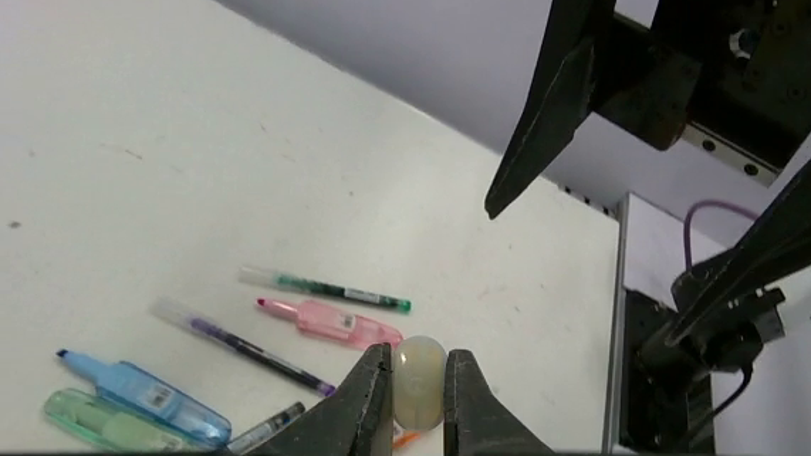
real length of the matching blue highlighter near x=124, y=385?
Roughly 117 mm.
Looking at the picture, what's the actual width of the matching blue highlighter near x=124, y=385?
It's about 23 mm across.
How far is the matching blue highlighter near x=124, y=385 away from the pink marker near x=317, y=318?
Best guess: 138 mm.
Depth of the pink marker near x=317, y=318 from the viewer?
About 427 mm.
